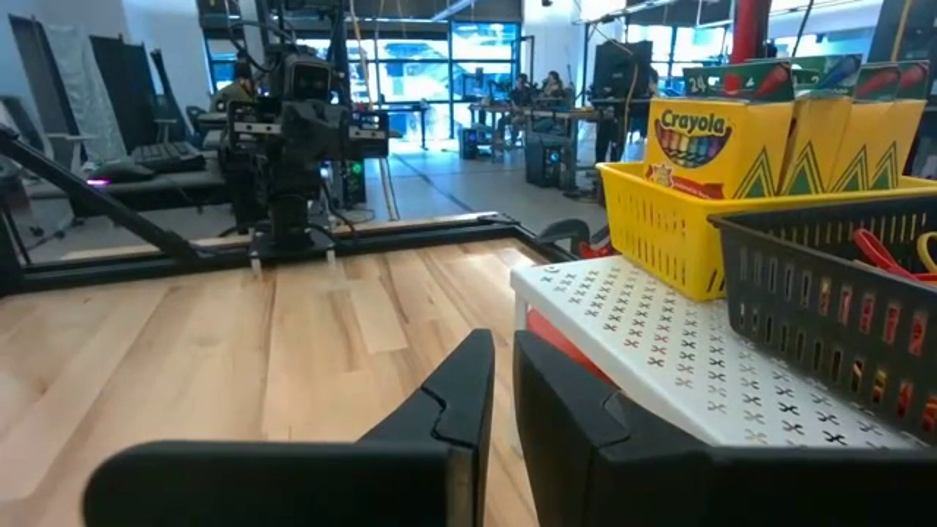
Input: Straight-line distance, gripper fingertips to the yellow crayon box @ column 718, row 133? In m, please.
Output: The Euclidean distance from the gripper fingertips to the yellow crayon box @ column 718, row 133 is 0.185 m.
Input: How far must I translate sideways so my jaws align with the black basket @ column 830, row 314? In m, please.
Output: Measured sideways from the fingers, the position of the black basket @ column 830, row 314 is 0.114 m right.
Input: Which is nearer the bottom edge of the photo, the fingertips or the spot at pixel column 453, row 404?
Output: The spot at pixel column 453, row 404 is nearer the bottom of the photo than the fingertips.
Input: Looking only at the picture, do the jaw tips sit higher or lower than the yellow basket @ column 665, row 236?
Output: The jaw tips are lower in the picture.
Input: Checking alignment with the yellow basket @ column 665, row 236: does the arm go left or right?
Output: The yellow basket @ column 665, row 236 lies to the gripper's right.
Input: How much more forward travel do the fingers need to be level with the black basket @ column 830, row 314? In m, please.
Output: The approach depth from the fingertips to the black basket @ column 830, row 314 is about 0.049 m.
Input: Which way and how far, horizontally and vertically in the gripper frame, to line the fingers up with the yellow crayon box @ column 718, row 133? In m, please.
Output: The sideways and vertical offset from the gripper's axis to the yellow crayon box @ column 718, row 133 is 0.113 m right and 0.035 m up.
